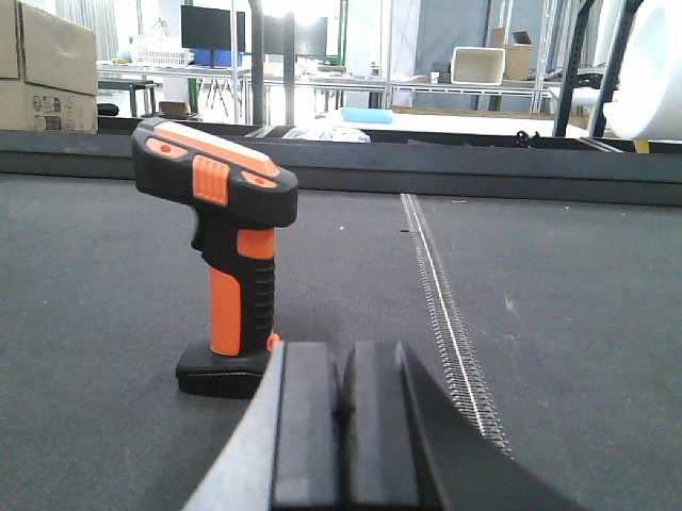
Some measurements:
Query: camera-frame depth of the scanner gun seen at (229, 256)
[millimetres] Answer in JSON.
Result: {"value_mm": 344}
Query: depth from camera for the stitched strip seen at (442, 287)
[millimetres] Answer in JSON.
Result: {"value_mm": 562}
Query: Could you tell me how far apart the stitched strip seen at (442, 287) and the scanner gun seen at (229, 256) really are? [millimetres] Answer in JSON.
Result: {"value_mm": 285}
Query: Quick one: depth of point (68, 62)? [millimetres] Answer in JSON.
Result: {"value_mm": 1079}
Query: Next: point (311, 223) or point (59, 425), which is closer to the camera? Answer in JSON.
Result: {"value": "point (59, 425)"}
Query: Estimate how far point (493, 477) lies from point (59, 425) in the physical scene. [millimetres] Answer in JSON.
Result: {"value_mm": 344}
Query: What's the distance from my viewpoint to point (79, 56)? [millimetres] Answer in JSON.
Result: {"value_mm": 1114}
